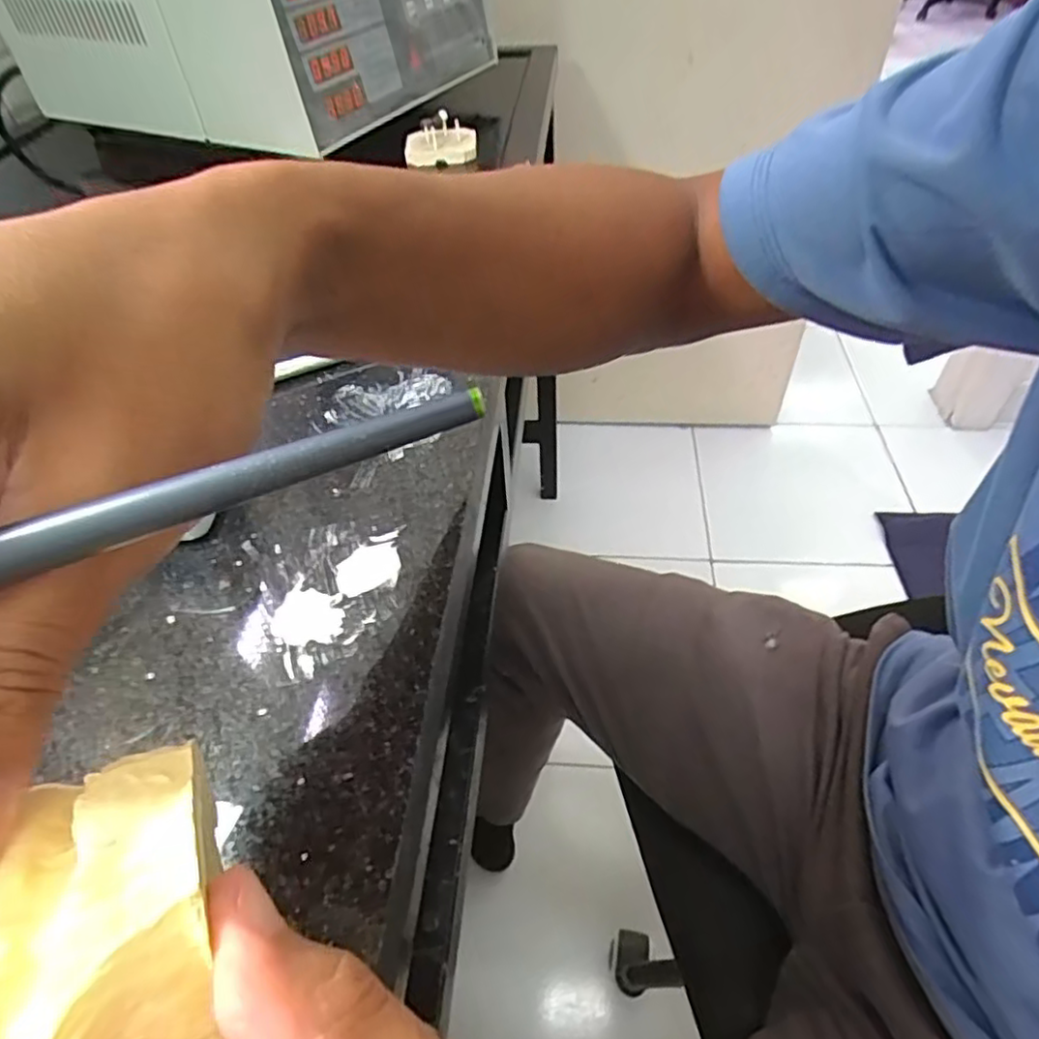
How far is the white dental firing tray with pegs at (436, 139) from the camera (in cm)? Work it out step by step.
Endpoints: (405, 140), (477, 140)
Physical span ≈ 7.0 cm
Span in the image = 477 − 405 = 72 px
Focal length ≈ 650 px
Depth = focal length × physical span / span in the image = 650 × 7.0 / 72 = 63.2 cm
